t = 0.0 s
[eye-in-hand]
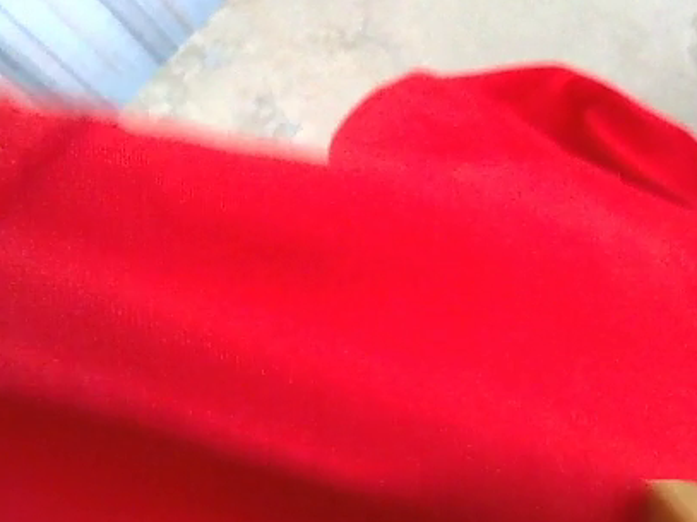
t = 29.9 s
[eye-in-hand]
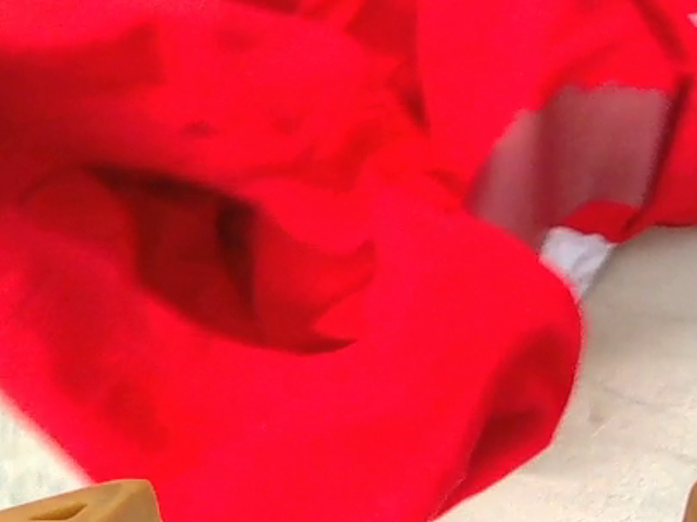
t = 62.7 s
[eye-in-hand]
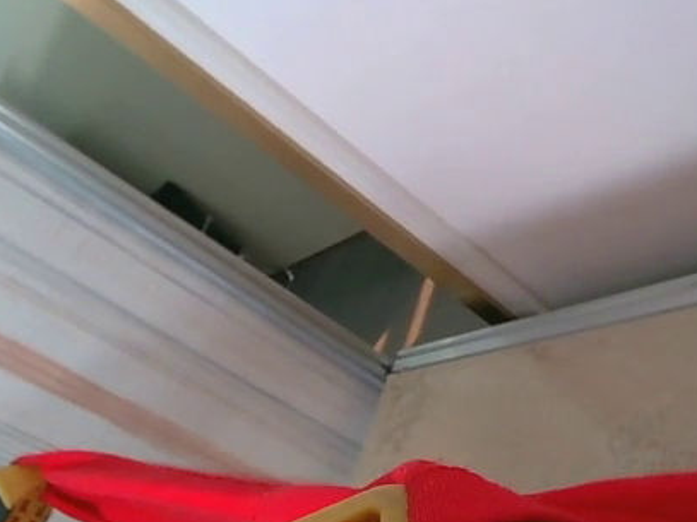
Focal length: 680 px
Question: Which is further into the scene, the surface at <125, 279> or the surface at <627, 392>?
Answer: The more distant is the surface at <125, 279>.

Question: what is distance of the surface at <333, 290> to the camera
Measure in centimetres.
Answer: 374.1 cm from the camera.

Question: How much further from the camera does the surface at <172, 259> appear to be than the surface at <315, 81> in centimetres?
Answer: Around 23.6 cm, I think.

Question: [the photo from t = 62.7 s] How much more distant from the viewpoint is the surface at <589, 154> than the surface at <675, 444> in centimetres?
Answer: 9.8 cm behind.

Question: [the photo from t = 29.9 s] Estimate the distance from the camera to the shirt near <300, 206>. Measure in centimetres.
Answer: Estimated at 22.7 cm.

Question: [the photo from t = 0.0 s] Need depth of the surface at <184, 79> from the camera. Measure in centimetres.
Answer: Close to 66.2 cm.

